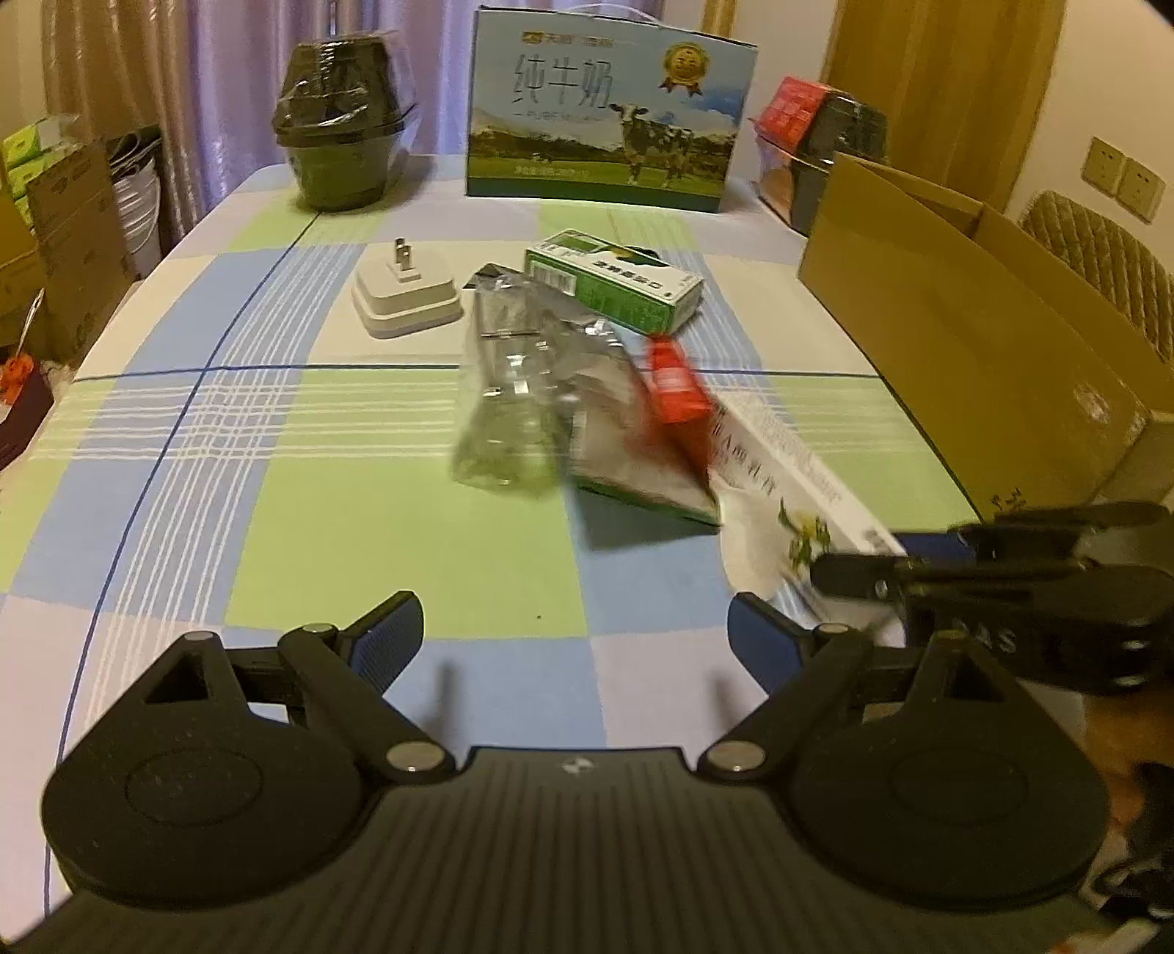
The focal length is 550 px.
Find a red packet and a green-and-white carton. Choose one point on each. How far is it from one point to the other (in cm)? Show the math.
Red packet: at (682, 409), depth: about 23.8 cm
Green-and-white carton: at (629, 286), depth: about 33.7 cm
Gap across the image: about 9.1 cm
Depth gap = 33.7 - 23.8 = 9.9 cm
Total distance = sqrt(gap across the image^2 + depth gap^2) = sqrt(9.1^2 + 9.9^2) = 13.4 cm
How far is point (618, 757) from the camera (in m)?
0.061
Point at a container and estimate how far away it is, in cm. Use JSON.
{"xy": [344, 117], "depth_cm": 37.3}
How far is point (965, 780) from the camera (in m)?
0.046
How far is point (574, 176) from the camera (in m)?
0.498
